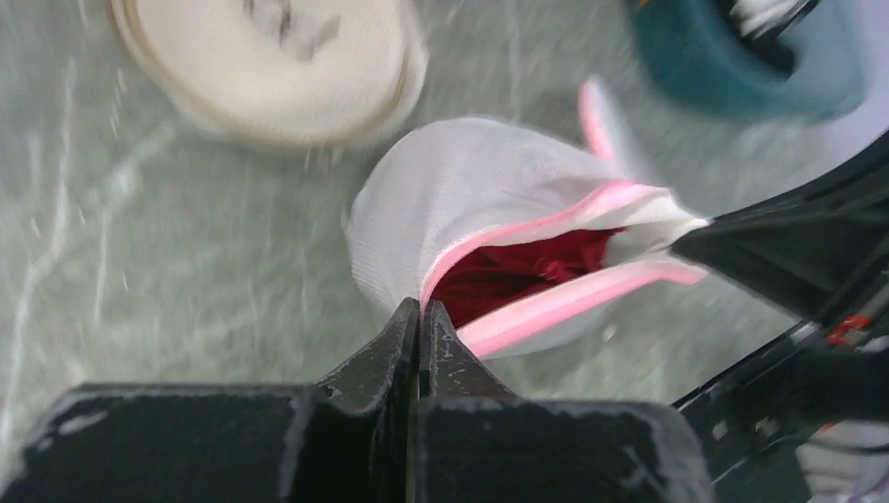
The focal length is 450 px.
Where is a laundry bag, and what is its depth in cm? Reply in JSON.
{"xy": [288, 72], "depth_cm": 26.4}
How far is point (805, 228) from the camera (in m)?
0.226
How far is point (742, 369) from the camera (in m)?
0.401
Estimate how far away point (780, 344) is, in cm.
42.8
